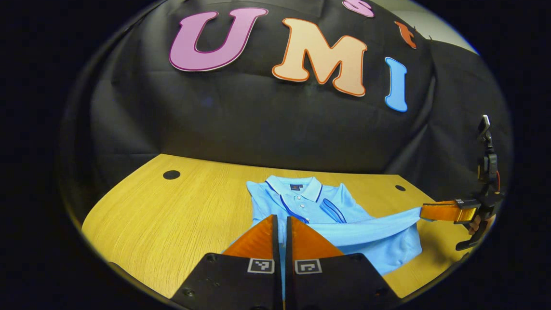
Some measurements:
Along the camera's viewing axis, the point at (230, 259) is 6.4 cm out.
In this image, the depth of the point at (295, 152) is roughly 52.0 cm.
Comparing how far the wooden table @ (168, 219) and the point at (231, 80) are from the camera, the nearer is the wooden table @ (168, 219).
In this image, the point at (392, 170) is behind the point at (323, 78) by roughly 18.1 cm.
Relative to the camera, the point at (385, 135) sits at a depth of 51.1 cm.
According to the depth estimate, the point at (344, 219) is 28.2 cm from the camera.
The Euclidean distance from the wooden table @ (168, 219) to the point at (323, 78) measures 57.7 cm.
